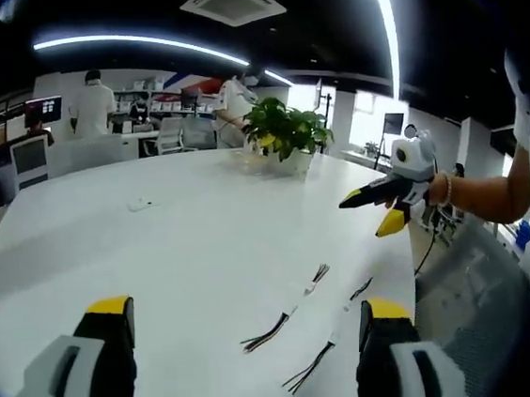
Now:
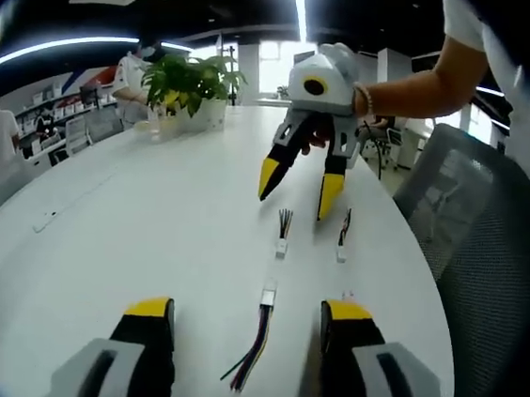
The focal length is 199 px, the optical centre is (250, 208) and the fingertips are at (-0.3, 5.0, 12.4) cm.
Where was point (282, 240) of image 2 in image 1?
[313, 283]
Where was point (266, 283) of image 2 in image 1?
[291, 304]
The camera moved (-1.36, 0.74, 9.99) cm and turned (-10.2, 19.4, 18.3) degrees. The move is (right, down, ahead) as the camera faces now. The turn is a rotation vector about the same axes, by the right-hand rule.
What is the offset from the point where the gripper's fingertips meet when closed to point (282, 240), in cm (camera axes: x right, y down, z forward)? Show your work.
Same point in image 1: (313, 283)
Lens distortion: too large to triangulate
Depth ≈ 19.4 cm
Right of the camera = (x − centre x) × depth ÷ focal length = (282 − 250) × 19.4 ÷ 199 = 3.1 cm
Down from the camera = (y − centre y) × depth ÷ focal length = (240 − 208) × 19.4 ÷ 199 = 3.1 cm
Offset = (right, down, depth) − fingertips = (3.1, 3.1, 19.4) − (-0.3, 5.0, 12.4) = (3.4, -1.9, 7.0) cm
Between the fingers? no
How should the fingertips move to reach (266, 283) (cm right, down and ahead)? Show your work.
Same point in image 1: (291, 304)
Lens distortion: too large to triangulate
Depth ≈ 15.8 cm
Right of the camera ≈ 1.3 cm
Down from the camera ≈ 6.3 cm
Offset = (right, down, depth) − fingertips = (1.3, 6.3, 15.8) − (-0.3, 5.0, 12.4) = (1.6, 1.3, 3.4) cm
Between the fingers? no
